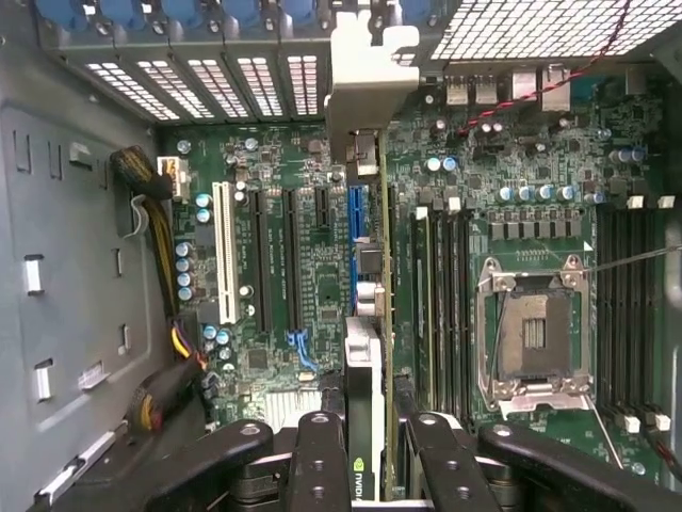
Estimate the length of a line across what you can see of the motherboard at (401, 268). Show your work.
True size ≈ 31.8 cm
Edges: (177, 258), (660, 280)
Size in the image = sqrt((660 - 177)^2 + (280 - 258)^2) = 484 px
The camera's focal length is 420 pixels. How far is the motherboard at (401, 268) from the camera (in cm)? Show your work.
Depth = focal length * true size / size in the image = 420 * 31.8 / 484 = 27.6 cm
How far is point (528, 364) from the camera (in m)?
0.28
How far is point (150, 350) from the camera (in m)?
0.24
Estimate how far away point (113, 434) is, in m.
0.19
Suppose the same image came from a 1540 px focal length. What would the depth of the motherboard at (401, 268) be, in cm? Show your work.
Depth = focal length * true size / size in the image = 1540 * 31.8 / 484 = 101.2 cm
